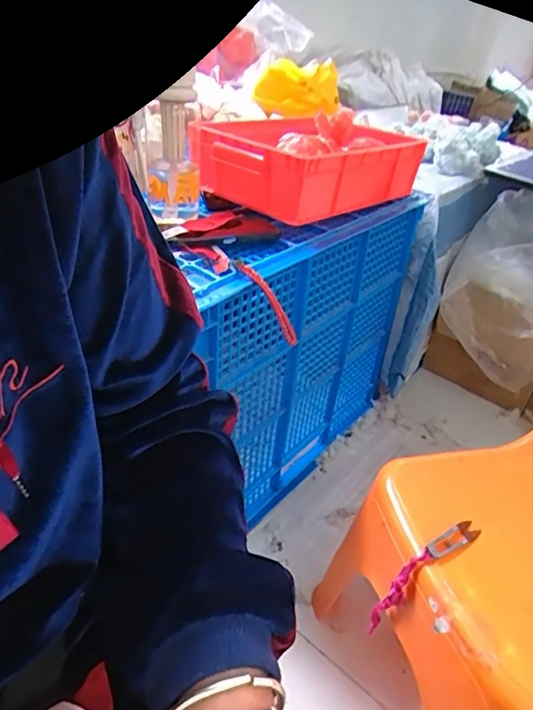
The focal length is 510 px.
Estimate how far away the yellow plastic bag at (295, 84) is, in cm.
120.1
